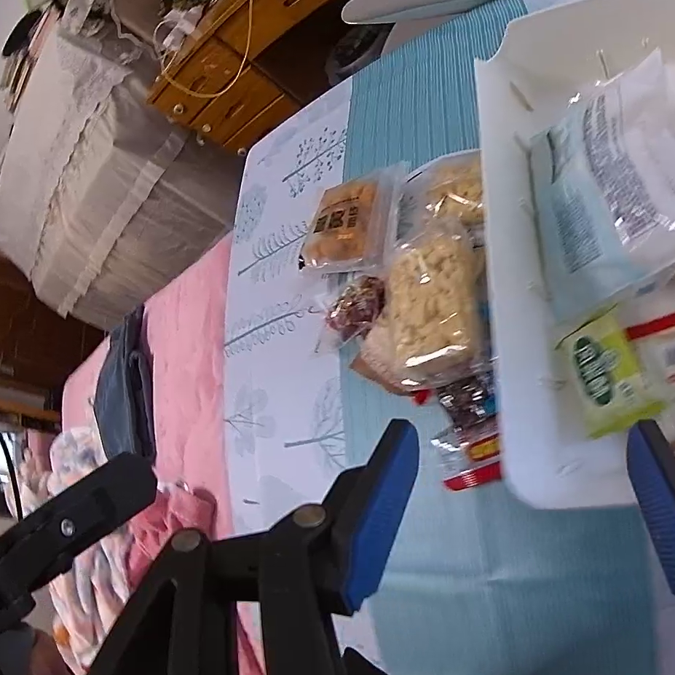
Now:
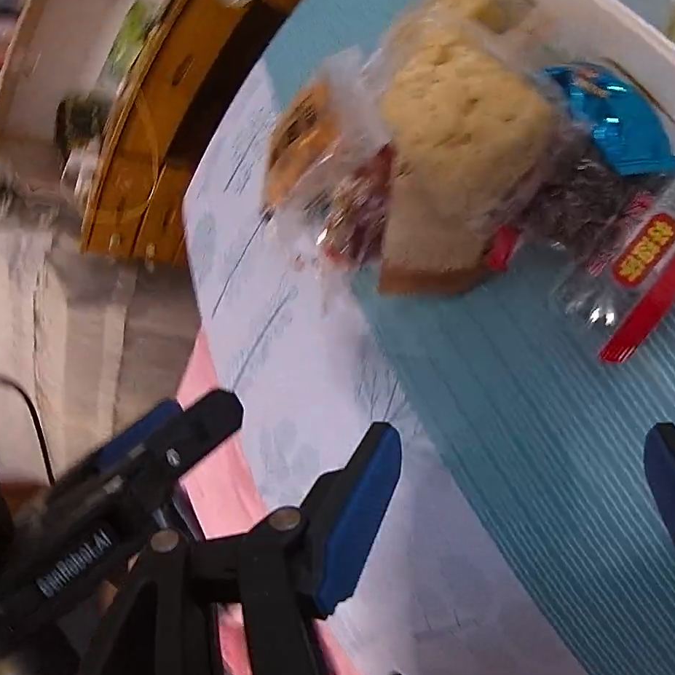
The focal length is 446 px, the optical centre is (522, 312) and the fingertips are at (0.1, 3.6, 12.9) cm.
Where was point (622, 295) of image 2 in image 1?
[466, 461]
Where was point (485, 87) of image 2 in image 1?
[445, 309]
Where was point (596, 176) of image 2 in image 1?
[473, 397]
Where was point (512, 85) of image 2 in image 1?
[459, 318]
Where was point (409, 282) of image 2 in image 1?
[369, 373]
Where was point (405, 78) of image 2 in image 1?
[410, 259]
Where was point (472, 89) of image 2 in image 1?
[439, 304]
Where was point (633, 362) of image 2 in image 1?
[461, 493]
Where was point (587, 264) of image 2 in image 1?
[456, 436]
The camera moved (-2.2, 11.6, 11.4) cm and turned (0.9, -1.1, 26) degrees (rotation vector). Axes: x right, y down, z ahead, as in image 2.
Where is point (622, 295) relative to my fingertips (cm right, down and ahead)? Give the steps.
Same point in image 1: (466, 461)
Lens distortion: too large to triangulate
Depth by eye ≈ 16.7 cm
Right of the camera = (x − centre x) × depth / focal length = (622 − 522) × 16.7 / 446 = 3.7 cm
Down from the camera = (y − centre y) × depth / focal length = (295 − 312) × 16.7 / 446 = -0.6 cm
Offset = (right, down, depth) − fingertips = (3.7, -0.6, 16.7) − (0.1, 3.6, 12.9) = (3.6, -4.2, 3.8) cm
Would closing now pinch that exact spot? no
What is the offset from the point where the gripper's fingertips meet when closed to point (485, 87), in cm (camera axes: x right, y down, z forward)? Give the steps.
Same point in image 1: (445, 309)
Lens distortion: too large to triangulate
Depth by eye ≈ 16.6 cm
Right of the camera ≈ -1.5 cm
Down from the camera ≈ -9.2 cm
Offset = (right, down, depth) − fingertips = (-1.5, -9.2, 16.6) − (0.1, 3.6, 12.9) = (-1.6, -12.8, 3.7) cm
Would closing now pinch that exact spot? no
